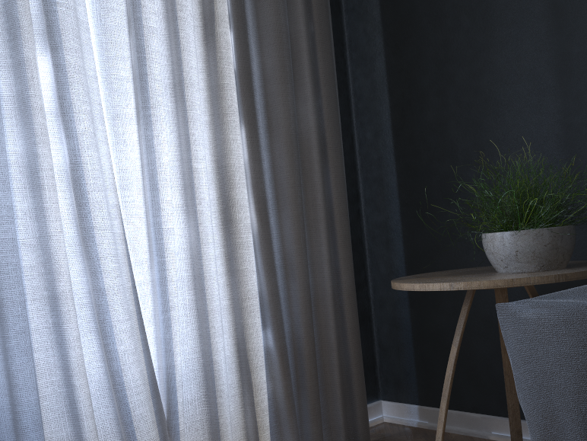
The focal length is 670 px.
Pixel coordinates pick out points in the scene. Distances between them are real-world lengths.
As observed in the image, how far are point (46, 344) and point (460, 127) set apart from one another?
60.1 inches

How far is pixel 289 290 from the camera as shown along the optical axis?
7.22 ft

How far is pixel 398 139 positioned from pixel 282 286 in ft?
2.55

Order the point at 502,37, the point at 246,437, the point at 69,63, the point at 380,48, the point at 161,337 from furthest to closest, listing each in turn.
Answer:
the point at 380,48 > the point at 502,37 > the point at 246,437 > the point at 161,337 > the point at 69,63

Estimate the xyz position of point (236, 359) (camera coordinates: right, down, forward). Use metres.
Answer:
(-0.17, 0.42, 2.04)

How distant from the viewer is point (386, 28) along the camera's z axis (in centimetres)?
259

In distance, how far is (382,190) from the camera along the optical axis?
264cm

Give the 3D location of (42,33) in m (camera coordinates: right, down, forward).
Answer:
(-0.63, -0.47, 1.72)

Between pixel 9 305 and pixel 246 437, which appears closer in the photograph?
pixel 9 305

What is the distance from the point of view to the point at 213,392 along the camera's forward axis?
6.33 feet

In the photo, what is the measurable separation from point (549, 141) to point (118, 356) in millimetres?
1442

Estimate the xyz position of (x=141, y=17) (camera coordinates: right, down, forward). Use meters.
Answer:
(-0.42, -0.55, 1.87)

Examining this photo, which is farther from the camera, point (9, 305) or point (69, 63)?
point (69, 63)

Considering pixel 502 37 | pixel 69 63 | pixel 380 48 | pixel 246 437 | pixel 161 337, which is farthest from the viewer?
pixel 380 48

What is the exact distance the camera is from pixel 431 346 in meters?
2.49

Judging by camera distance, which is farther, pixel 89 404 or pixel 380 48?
pixel 380 48

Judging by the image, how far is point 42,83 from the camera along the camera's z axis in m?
1.71

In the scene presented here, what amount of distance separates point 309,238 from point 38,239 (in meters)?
0.92

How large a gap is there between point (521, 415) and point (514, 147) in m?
0.89

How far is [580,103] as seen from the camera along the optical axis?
2.04 metres

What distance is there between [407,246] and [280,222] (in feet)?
1.97

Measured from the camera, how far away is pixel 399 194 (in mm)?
2577

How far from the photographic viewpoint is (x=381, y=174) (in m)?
2.64
